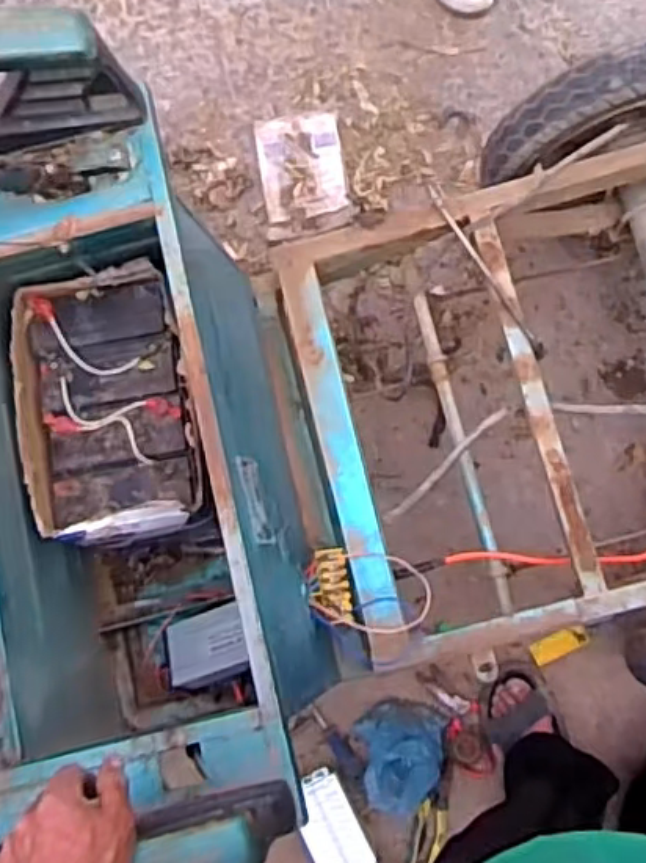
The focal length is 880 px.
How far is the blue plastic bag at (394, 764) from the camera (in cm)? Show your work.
Edges: (397, 698), (397, 817)
Physical span: about 19.1 cm
Apparent span = 817 - 698 = 119 px
Depth = focal length * physical span / apparent span = 880 * 19.1 / 119 = 141.2 cm
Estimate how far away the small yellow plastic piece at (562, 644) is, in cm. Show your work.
Edges: (531, 657), (587, 632)
Physical span: about 10.0 cm
Apparent span = sqrt((587 - 531)^2 + (657 - 632)^2) = 61 px
Depth = focal length * physical span / apparent span = 880 * 10.0 / 61 = 144.3 cm
